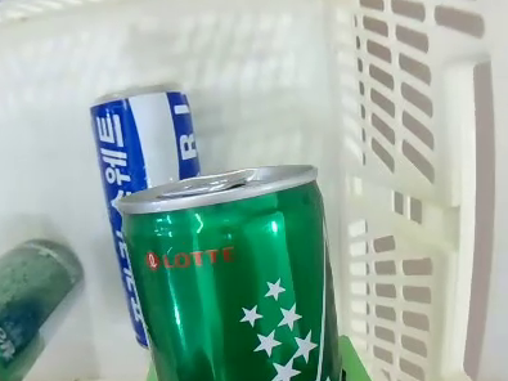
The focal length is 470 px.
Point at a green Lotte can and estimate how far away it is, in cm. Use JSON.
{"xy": [228, 247], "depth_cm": 9.5}
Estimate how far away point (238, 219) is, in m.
0.094
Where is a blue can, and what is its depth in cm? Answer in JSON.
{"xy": [142, 125], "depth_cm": 21.1}
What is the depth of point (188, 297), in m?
0.098
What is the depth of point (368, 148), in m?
0.224
